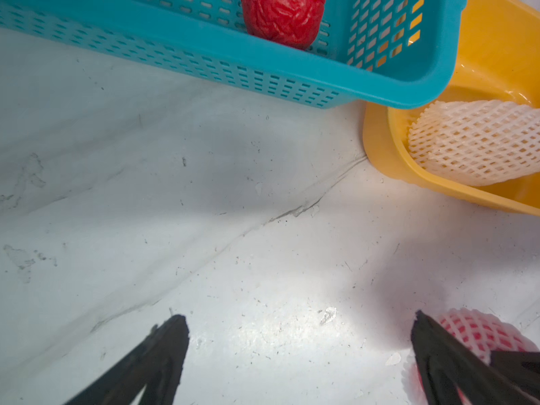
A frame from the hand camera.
- Which way, right or left, must a person slide the yellow tub at 523,61 in this image to put it in line with the gripper? Return JSON.
- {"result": "left"}
- Looking at the picture, would you say the teal basket at 382,54 is left or right of the yellow tub at 523,61? Return JSON.
- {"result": "left"}
